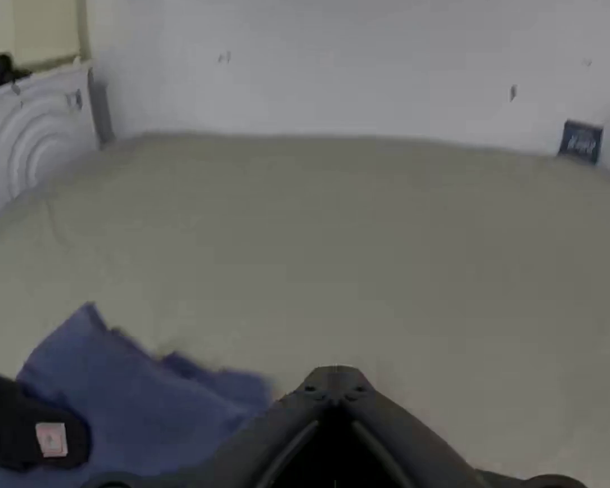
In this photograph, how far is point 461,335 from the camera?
0.288 meters

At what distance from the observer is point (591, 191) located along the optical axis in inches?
22.10

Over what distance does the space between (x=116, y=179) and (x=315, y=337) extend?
706 millimetres

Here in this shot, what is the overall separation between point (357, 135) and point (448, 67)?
0.377 metres

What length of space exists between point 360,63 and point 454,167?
1.547 feet

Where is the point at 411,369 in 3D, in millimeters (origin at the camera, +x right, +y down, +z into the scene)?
(94, 115, 265)

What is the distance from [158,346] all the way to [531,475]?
35.6 centimetres

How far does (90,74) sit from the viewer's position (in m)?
1.065

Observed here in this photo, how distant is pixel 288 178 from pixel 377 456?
0.623m

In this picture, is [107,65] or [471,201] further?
[107,65]

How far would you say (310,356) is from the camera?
0.943 ft

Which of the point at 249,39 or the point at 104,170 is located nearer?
the point at 104,170

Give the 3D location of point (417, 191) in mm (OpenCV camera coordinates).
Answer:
(213, -99, 575)

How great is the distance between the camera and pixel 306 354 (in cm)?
28.9

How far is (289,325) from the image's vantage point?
1.051ft

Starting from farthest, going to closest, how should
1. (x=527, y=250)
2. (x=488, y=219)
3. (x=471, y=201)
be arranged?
(x=471, y=201), (x=488, y=219), (x=527, y=250)

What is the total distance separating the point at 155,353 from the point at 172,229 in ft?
0.830

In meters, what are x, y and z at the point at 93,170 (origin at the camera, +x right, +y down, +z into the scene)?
(-0.644, -0.212, 0.820)

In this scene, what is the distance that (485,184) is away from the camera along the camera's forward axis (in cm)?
60.5

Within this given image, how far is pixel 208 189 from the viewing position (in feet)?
2.050

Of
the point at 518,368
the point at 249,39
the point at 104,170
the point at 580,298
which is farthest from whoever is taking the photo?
the point at 249,39

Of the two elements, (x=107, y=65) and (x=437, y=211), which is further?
(x=107, y=65)

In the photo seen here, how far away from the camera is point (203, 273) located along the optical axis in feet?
1.304
